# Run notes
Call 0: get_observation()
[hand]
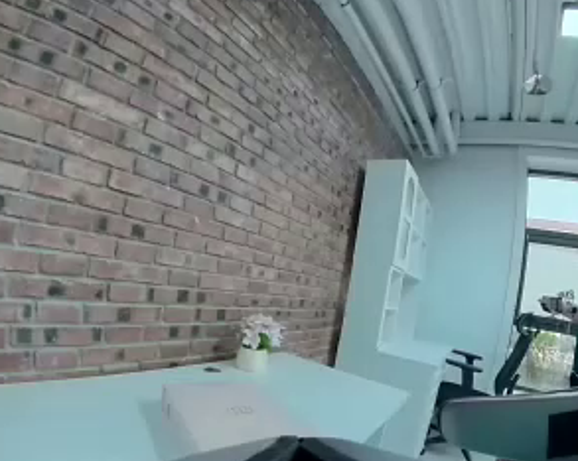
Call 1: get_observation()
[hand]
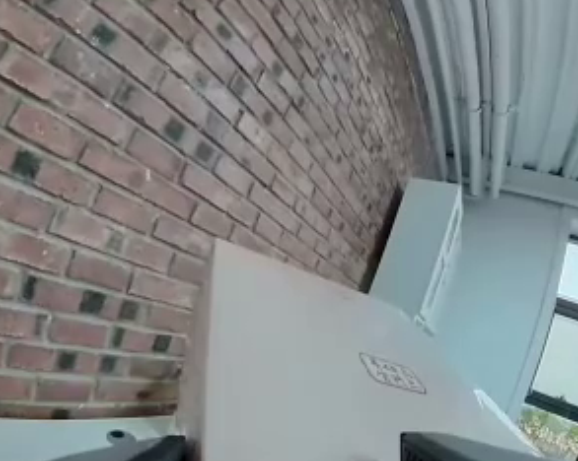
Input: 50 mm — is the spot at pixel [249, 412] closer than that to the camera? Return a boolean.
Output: False
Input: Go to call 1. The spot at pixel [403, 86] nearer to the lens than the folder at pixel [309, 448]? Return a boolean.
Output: False
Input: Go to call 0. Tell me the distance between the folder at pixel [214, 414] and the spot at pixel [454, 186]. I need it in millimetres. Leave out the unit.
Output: 2989
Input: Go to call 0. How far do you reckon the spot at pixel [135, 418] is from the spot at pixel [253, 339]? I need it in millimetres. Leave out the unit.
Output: 473
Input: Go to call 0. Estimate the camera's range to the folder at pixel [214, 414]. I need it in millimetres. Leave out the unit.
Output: 469
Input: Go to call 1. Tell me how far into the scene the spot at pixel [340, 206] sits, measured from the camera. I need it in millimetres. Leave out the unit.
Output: 1091
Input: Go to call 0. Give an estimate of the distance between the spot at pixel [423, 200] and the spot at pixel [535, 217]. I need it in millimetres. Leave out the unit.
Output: 1382
